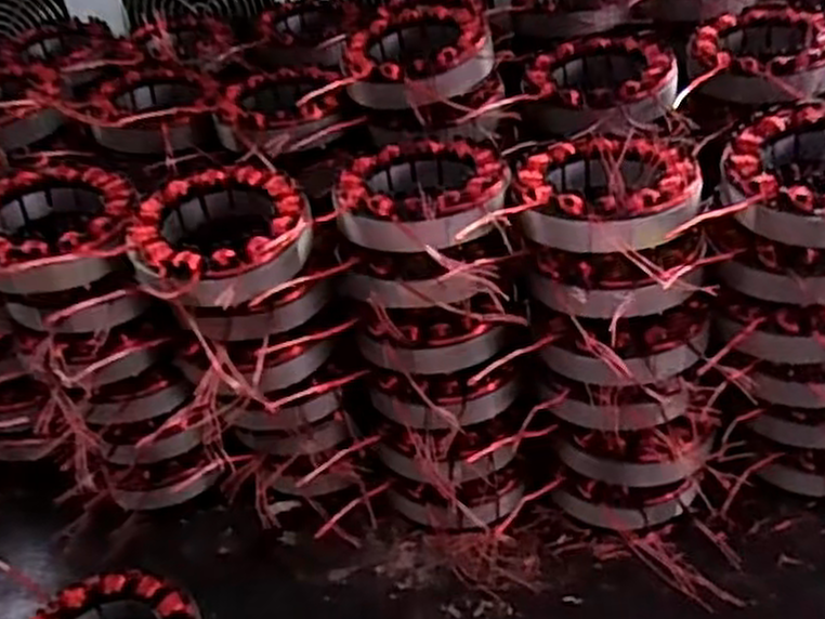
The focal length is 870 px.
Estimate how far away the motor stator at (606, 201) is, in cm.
42.4
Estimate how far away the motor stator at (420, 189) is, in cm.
43.4
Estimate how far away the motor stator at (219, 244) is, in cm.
42.6
